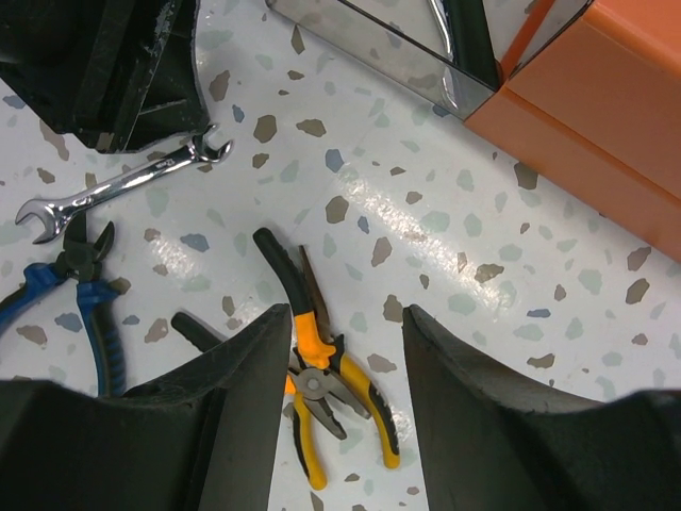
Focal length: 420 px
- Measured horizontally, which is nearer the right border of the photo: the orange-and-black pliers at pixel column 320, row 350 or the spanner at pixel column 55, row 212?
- The orange-and-black pliers.
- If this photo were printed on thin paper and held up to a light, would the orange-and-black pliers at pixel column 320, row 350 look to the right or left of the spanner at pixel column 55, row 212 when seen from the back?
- Left.
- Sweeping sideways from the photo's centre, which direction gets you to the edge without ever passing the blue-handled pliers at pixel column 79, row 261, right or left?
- Right.
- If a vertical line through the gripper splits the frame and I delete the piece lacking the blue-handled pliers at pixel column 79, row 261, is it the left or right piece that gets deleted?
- Right.
